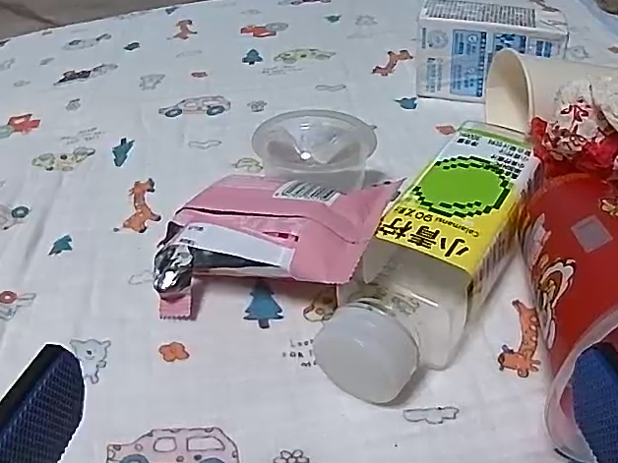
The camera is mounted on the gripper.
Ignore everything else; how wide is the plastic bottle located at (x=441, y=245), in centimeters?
about 5.3 centimeters

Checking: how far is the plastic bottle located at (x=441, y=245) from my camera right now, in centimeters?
about 25.0 centimeters

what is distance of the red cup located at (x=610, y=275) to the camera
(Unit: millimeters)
about 190 millimeters

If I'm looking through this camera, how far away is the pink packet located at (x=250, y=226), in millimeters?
about 271 millimeters

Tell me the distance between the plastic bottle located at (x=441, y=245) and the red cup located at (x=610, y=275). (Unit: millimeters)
about 78 millimeters

